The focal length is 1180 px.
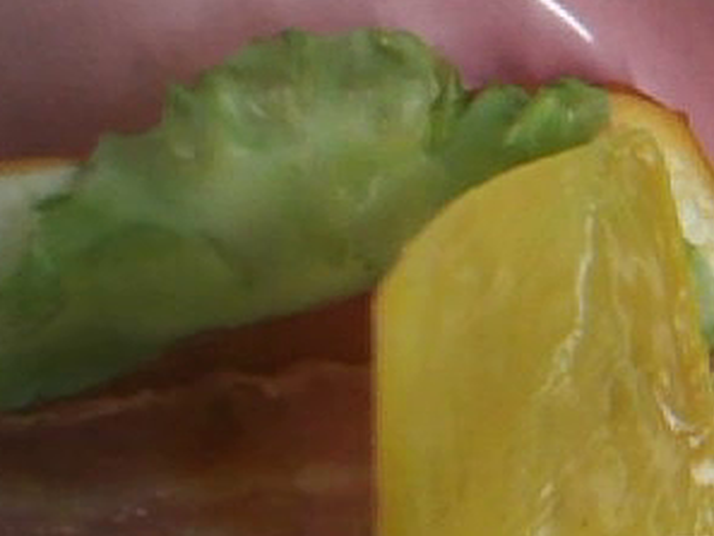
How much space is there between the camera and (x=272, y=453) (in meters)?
0.147

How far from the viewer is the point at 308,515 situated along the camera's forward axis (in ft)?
0.485

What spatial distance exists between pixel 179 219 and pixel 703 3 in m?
0.087

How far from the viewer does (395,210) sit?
16.0cm

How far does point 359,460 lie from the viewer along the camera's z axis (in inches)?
5.92

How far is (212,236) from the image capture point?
14.9 cm

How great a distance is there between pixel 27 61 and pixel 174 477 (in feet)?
0.194

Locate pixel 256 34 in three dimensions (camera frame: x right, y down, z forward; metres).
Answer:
(-0.014, -0.033, 0.174)

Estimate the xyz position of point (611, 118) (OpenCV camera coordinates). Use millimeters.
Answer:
(37, -22, 173)

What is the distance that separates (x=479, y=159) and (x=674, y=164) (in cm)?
3.5

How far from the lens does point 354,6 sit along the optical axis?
0.179 metres

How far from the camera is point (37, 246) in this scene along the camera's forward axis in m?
0.144

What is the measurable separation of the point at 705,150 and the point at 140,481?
10.7 centimetres

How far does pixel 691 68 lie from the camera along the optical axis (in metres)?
0.187

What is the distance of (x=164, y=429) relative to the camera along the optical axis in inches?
5.61

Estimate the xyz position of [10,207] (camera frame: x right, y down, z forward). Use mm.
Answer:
(-39, -7, 144)
